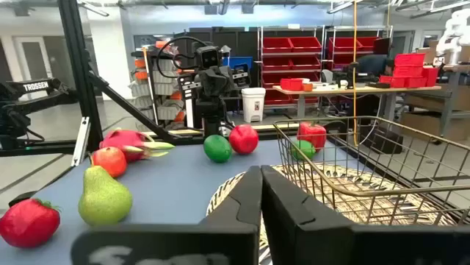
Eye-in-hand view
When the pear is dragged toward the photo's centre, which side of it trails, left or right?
Left.
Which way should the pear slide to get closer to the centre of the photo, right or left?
Right.
